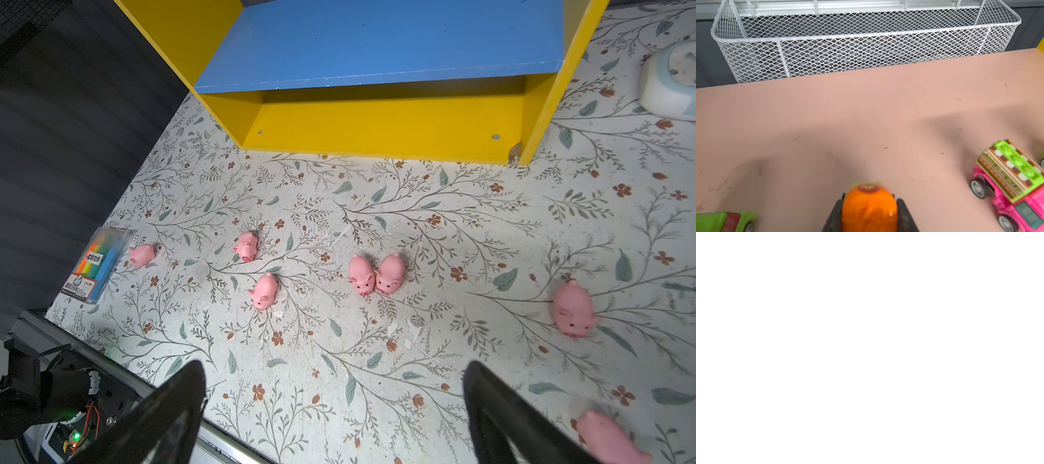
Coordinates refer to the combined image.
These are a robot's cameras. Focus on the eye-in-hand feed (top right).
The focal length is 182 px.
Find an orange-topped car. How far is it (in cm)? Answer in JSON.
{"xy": [869, 230], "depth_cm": 7.5}
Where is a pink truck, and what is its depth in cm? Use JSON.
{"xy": [1016, 190], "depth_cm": 10.6}
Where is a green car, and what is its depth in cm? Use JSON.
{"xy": [713, 230], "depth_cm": 8.8}
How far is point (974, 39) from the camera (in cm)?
24.5
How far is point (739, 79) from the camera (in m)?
0.21
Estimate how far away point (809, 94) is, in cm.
19.6
